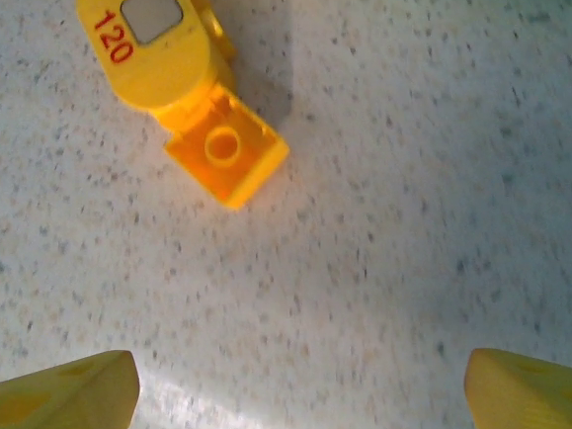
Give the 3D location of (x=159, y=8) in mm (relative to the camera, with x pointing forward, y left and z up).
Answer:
(134, 43, 70)

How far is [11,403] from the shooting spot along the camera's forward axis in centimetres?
7.1

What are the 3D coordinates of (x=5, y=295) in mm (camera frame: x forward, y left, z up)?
(173, 125, -36)

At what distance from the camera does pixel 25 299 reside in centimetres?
17.1

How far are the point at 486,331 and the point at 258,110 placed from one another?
0.122 metres

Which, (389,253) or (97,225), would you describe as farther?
(97,225)

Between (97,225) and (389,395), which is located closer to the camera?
(389,395)

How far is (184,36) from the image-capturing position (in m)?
0.132

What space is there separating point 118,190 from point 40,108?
0.054 m

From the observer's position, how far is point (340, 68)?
0.154 meters

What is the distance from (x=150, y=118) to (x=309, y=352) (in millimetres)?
117

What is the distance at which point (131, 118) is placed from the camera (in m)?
0.168

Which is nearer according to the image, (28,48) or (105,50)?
(105,50)

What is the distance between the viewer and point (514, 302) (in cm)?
13.8

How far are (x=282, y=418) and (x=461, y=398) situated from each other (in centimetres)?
6.8

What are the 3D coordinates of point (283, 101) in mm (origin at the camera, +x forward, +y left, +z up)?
(157, 1, 46)

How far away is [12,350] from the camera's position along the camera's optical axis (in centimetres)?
17.0

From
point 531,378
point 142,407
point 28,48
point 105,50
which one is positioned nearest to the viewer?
point 531,378

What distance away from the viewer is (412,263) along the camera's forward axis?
0.475 feet

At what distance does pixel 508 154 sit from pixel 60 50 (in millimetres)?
193

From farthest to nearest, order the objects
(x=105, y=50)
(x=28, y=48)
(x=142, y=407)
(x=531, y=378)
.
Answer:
(x=28, y=48) → (x=142, y=407) → (x=105, y=50) → (x=531, y=378)

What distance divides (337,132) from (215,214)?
0.059 metres

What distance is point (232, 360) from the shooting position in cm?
15.4
